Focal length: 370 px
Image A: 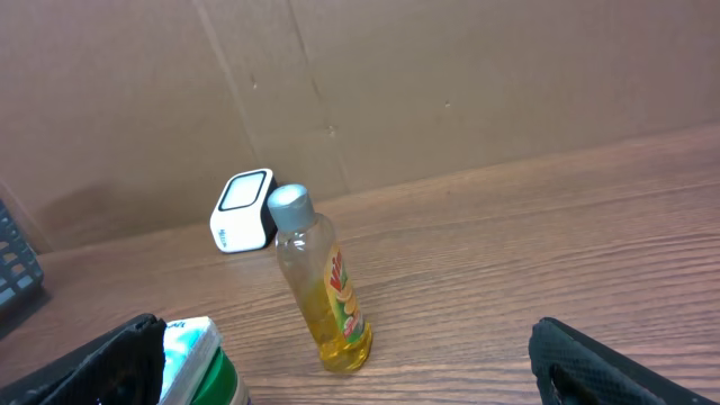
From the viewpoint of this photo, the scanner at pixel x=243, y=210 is 55.1 centimetres away.
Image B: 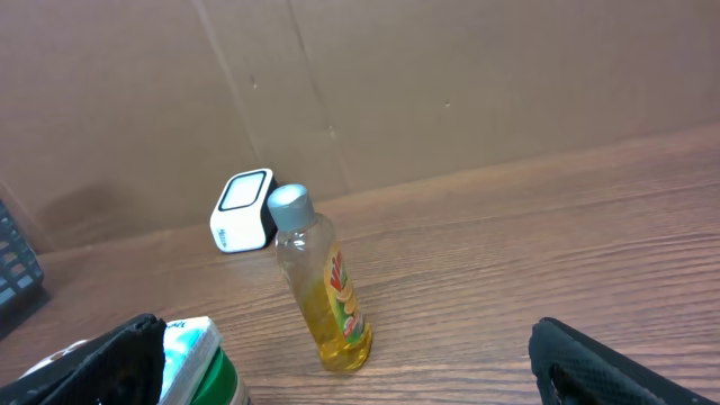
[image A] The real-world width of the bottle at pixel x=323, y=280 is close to 4.6 centimetres.
